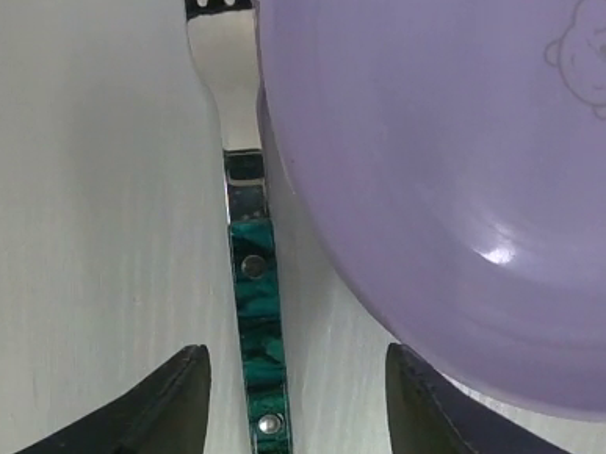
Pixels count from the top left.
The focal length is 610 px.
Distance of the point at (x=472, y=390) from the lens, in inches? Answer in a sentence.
The distance between the lens and the point at (x=472, y=390) is 7.1 in.
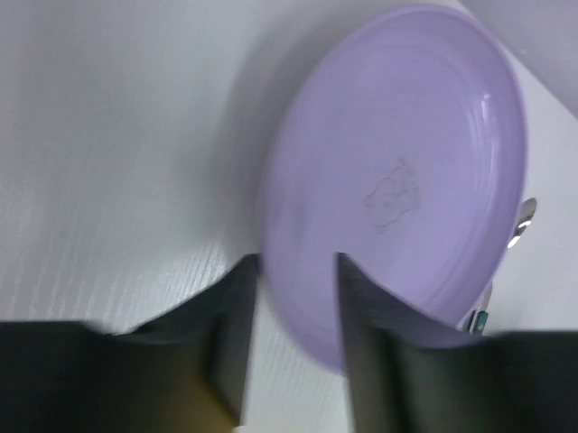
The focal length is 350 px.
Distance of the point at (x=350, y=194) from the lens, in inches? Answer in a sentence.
The distance between the lens and the point at (x=350, y=194) is 7.1 in.
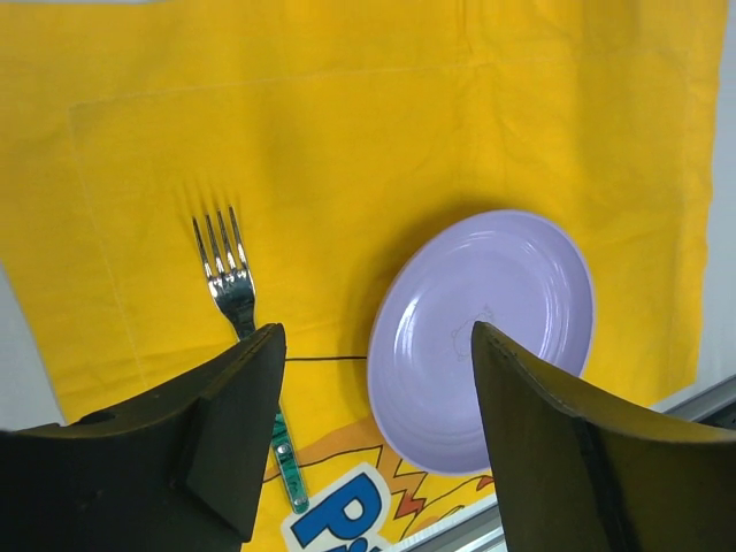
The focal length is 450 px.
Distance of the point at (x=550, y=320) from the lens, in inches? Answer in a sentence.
The distance between the lens and the point at (x=550, y=320) is 14.4 in.
